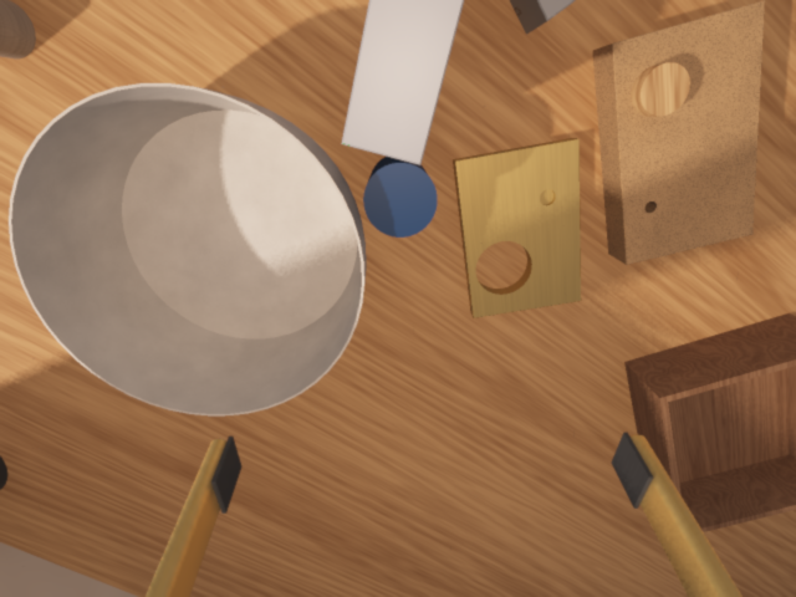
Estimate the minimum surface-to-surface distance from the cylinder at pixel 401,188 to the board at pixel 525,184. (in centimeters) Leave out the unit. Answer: 2.2
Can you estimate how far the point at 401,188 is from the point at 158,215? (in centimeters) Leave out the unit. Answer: 21.2
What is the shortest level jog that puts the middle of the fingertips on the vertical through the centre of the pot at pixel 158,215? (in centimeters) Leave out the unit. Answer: 13.4
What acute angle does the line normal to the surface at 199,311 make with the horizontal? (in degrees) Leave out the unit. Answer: 90
